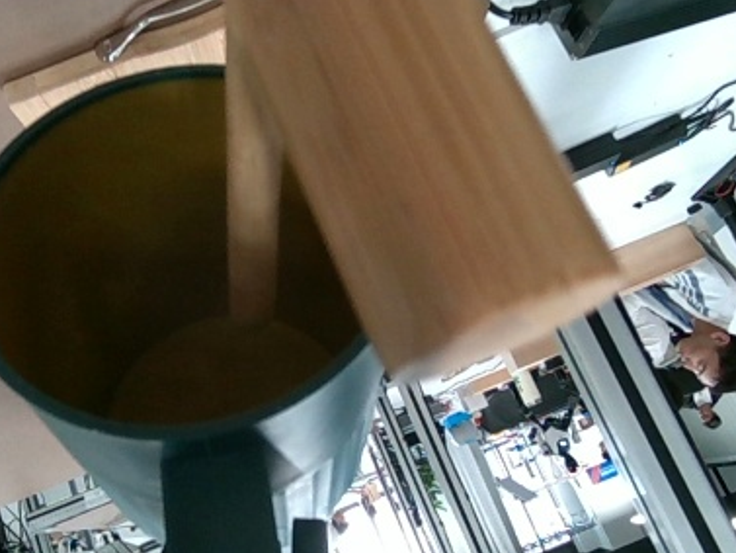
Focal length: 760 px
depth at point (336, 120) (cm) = 7.3
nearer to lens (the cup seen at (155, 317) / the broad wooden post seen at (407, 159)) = broad wooden post
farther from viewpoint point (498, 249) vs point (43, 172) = point (43, 172)
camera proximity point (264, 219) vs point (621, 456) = point (264, 219)
